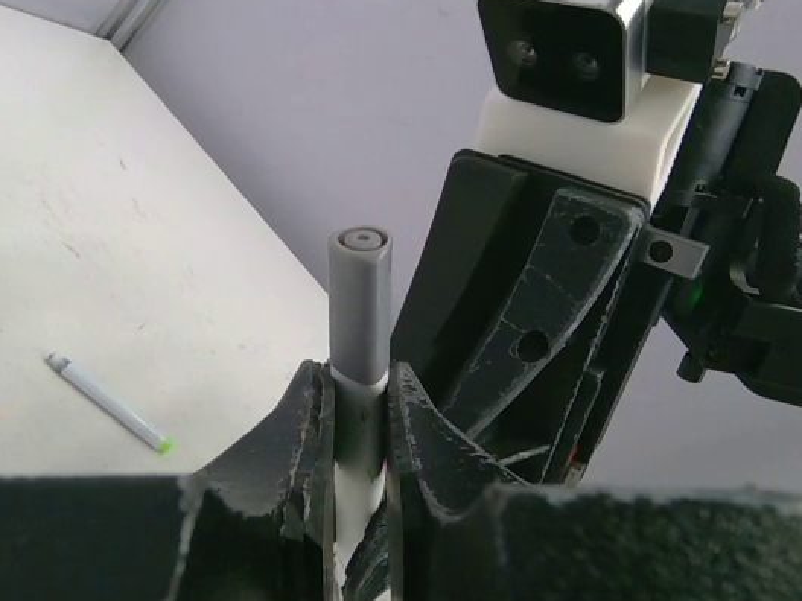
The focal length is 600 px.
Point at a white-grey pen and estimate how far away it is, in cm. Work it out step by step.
Location: (64, 367)
Opposite edges: (50, 355), (169, 450)
Apparent size = sqrt((169 - 50)^2 + (450 - 355)^2) = 152 px
Physical size ≈ 8.2 cm
Distance from the camera = focal length * physical size / apparent size = 600 * 8.2 / 152 = 32.4 cm
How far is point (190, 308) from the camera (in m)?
0.453
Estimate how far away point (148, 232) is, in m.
0.480
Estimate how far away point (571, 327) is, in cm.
15.2
